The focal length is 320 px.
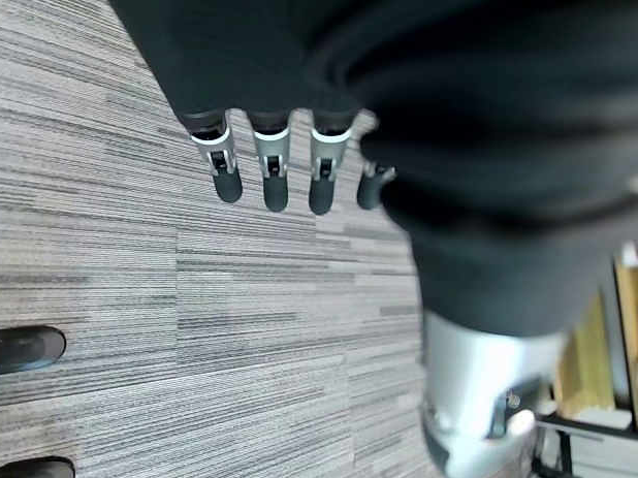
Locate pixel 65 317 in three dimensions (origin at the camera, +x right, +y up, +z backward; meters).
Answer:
(-0.380, -0.118, -0.480)

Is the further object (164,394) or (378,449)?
(378,449)

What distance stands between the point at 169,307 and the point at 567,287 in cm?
60.2

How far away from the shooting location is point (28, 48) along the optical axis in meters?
0.504

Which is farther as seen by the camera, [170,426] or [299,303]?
[299,303]

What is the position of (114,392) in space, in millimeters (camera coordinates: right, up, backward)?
(-325, -245, -501)

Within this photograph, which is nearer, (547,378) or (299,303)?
(547,378)

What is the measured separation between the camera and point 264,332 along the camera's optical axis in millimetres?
669

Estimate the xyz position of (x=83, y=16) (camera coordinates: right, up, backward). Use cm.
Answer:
(-39.2, 37.0, -55.5)

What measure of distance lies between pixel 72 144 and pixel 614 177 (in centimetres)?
65.3

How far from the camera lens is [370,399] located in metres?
0.802

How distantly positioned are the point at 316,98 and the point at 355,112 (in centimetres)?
1.6

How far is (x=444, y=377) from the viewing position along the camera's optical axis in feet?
0.319

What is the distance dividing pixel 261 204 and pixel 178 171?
175 mm

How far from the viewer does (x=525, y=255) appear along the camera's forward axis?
0.203 feet

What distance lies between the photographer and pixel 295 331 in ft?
2.337

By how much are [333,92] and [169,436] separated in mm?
650

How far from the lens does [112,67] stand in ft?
1.863

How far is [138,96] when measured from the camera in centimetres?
58.6

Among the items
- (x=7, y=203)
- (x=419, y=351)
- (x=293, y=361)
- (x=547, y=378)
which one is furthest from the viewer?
(x=419, y=351)

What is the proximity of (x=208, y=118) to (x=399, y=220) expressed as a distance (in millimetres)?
63

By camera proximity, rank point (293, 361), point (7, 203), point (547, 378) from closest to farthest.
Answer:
1. point (547, 378)
2. point (7, 203)
3. point (293, 361)

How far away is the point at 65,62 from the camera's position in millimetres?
529
